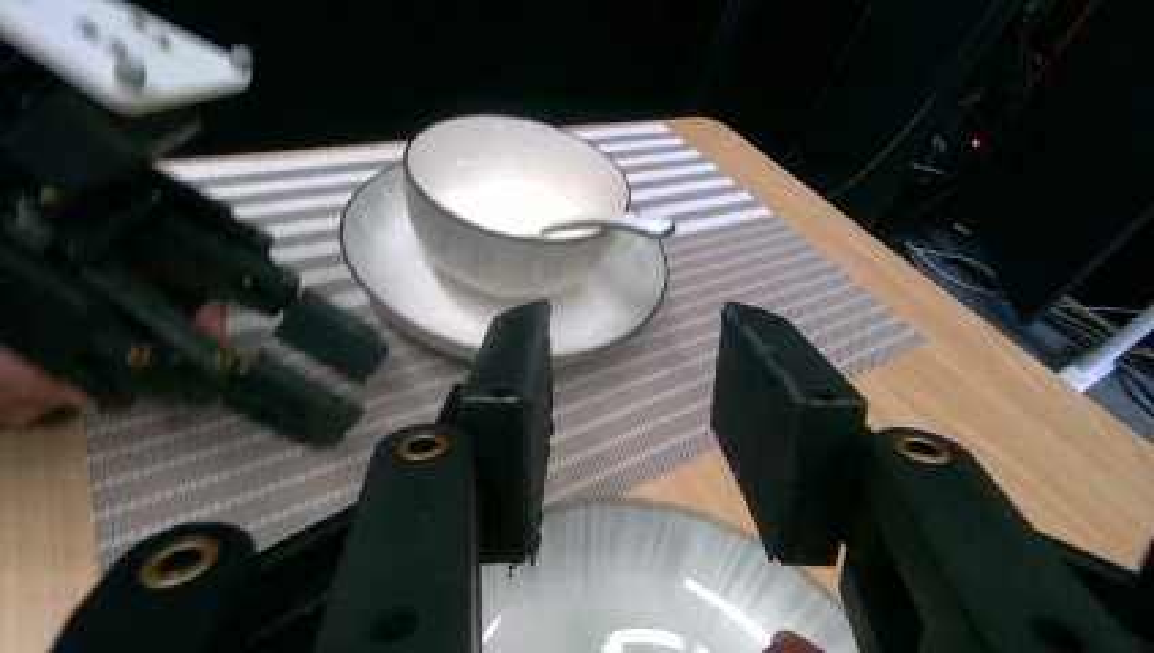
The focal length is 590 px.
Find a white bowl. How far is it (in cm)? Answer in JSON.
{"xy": [507, 175], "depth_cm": 33.9}
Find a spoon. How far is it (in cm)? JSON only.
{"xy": [638, 224], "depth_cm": 26.1}
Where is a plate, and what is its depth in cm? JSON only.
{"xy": [434, 306], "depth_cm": 31.3}
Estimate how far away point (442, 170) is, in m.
0.315
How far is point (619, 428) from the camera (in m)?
0.288
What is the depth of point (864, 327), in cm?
39.2
